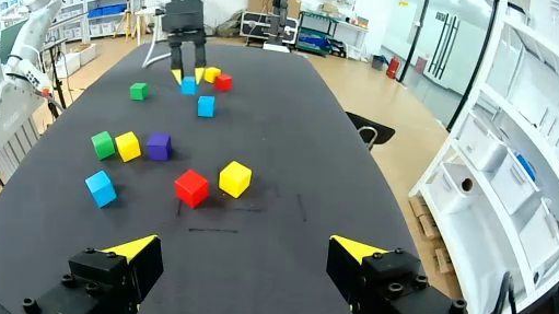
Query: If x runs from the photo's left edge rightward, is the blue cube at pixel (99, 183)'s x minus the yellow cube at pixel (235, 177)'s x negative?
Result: yes
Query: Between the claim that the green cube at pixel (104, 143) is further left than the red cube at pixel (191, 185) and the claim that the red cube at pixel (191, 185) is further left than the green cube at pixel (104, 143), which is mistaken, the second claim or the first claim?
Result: the second claim
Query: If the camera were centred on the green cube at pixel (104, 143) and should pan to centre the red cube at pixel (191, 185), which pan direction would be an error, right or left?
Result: left
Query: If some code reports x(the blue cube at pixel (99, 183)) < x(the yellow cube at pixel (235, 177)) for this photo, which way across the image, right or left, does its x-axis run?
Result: right
